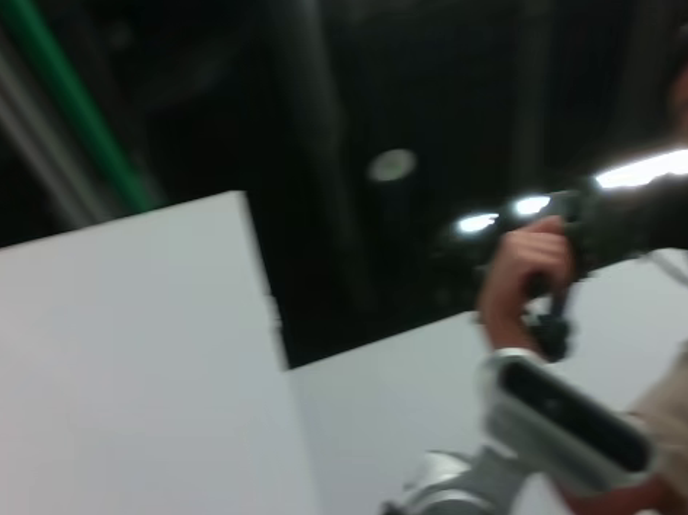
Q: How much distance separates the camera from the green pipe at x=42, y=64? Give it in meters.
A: roughly 2.488 m
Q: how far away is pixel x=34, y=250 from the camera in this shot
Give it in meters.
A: roughly 1.070 m
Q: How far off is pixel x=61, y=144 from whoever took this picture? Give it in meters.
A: roughly 2.666 m
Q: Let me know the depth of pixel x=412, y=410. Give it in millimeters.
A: roughly 1561 mm
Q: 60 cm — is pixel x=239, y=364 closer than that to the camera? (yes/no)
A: no
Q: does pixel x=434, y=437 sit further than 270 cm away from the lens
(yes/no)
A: no
